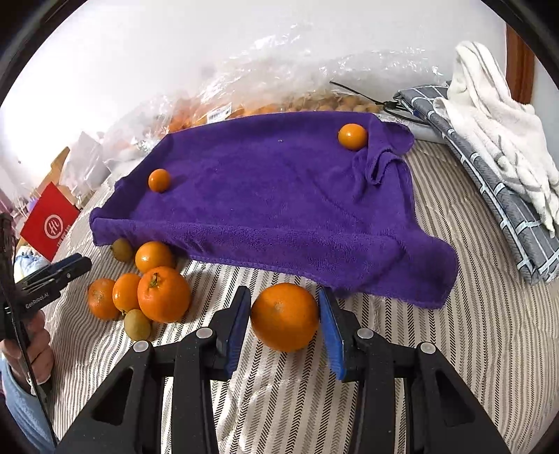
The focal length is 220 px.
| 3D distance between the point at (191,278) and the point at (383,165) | 18.2 cm |
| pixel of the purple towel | (261,196) |
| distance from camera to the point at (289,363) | 11.2 cm |
